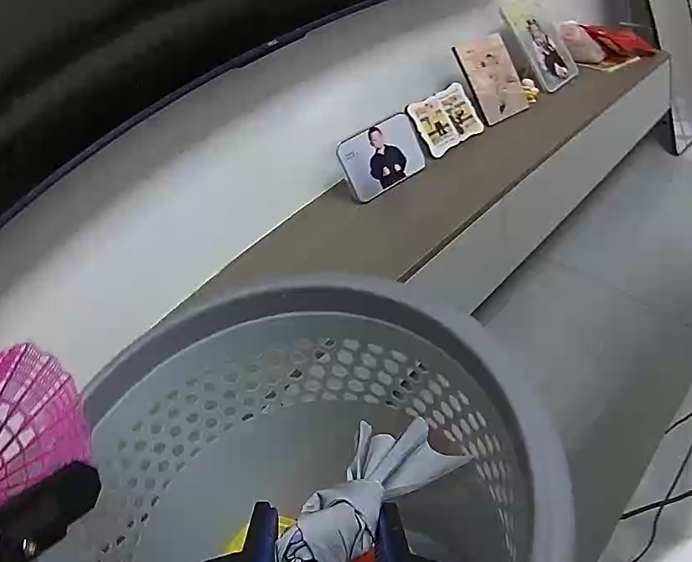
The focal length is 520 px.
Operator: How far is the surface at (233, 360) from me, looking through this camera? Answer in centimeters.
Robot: 28.7 cm
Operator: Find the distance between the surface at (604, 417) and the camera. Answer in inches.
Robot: 34.0 in
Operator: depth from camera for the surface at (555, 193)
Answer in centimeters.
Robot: 101.1 cm
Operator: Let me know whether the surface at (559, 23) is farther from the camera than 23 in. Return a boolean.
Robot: true
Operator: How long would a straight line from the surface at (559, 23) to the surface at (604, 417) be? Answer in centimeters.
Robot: 115.0 cm
